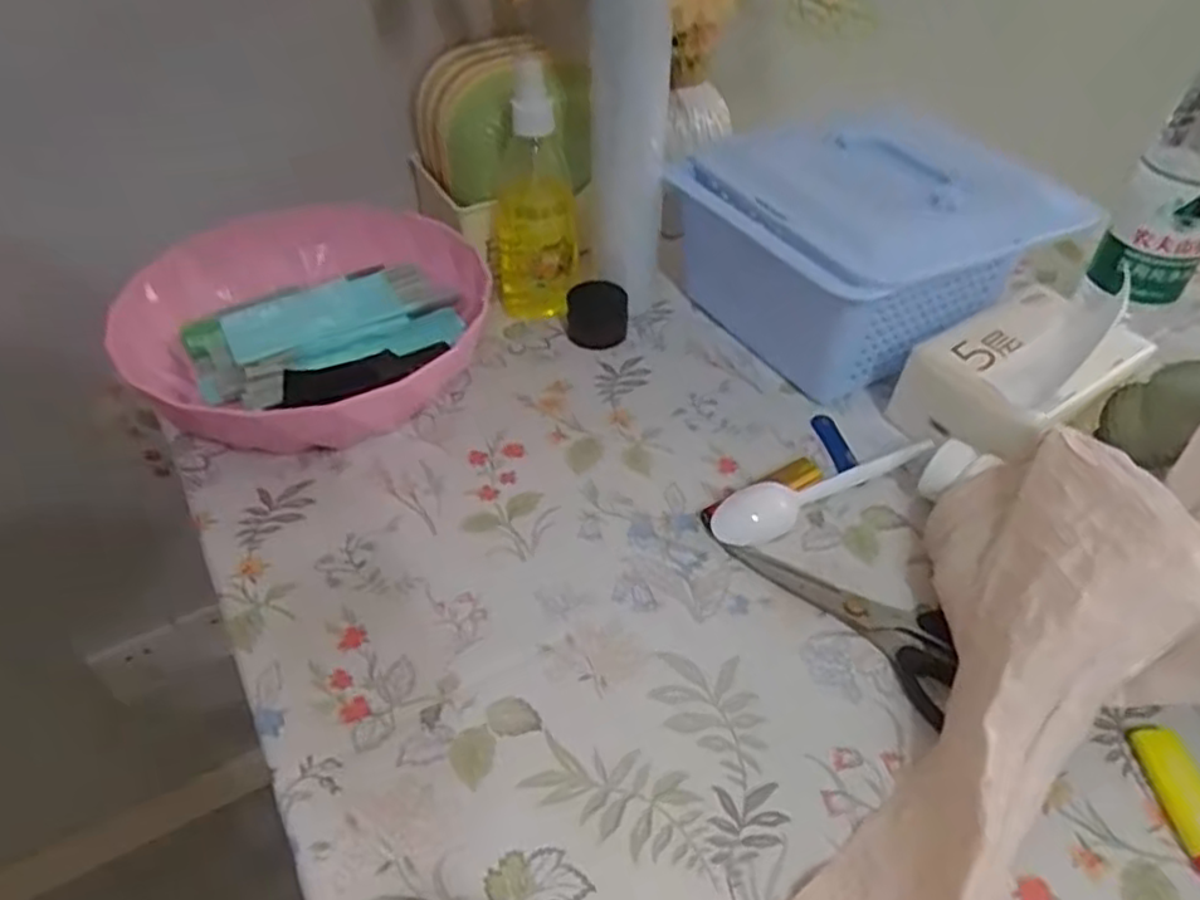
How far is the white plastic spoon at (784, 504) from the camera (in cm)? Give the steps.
Opposite edges: (711, 532), (933, 444)
Real size parallel to the image plane ≈ 14.2 cm
Apparent size = √((933 − 711)² + (532 − 444)²) = 239 px
Focal length ≈ 810 px
Depth = focal length × real size / apparent size = 810 × 14.2 / 239 = 48.1 cm
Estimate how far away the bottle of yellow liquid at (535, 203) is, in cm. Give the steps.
Opposite edges: (535, 56), (535, 318)
Real size parallel to the image plane ≈ 18.4 cm
Apparent size = 318 − 56 = 262 px
Depth = focal length × real size / apparent size = 810 × 18.4 / 262 = 56.9 cm
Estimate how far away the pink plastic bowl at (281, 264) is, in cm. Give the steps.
Opposite edges: (104, 342), (490, 303)
Real size parallel to the image plane ≈ 26.9 cm
Apparent size = √((490 − 104)² + (342 − 303)²) = 388 px
Depth = focal length × real size / apparent size = 810 × 26.9 / 388 = 56.2 cm
